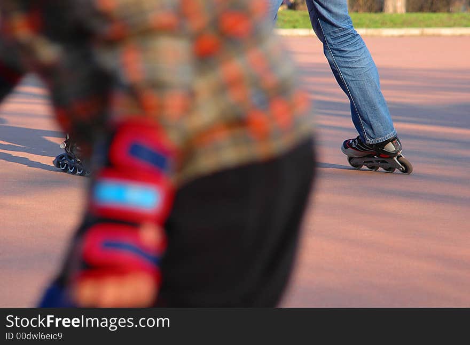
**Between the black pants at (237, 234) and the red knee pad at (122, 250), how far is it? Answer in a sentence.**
The direct distance between the red knee pad at (122, 250) and the black pants at (237, 234) works out to 25 cm.

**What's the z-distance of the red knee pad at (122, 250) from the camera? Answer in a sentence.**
The red knee pad at (122, 250) lies at roughly 191 cm from the camera.

